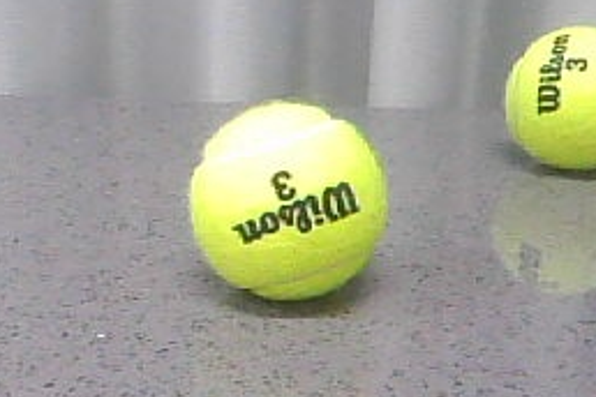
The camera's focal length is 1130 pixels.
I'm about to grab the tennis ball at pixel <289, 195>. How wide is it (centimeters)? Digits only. 6.4
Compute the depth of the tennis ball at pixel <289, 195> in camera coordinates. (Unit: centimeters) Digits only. 36.3
